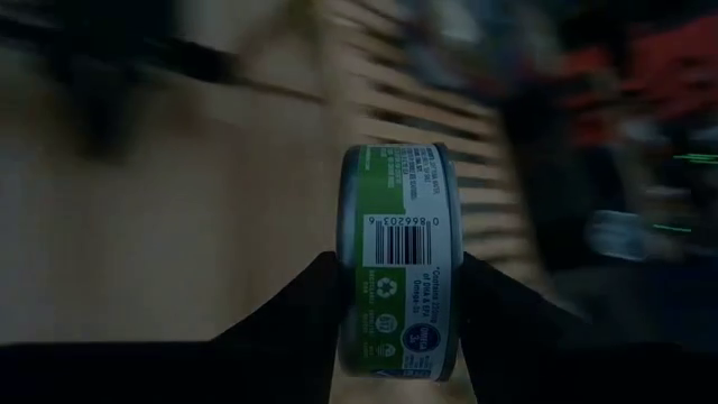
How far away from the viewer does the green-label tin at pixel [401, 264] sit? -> 0.103 m
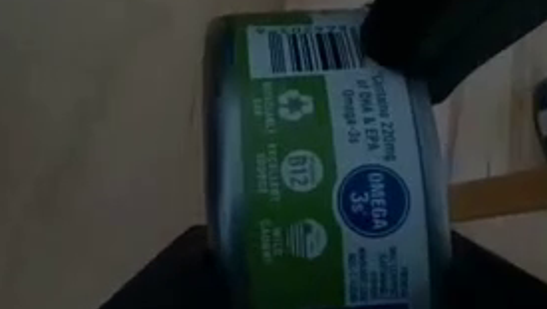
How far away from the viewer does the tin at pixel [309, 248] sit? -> 0.089 m
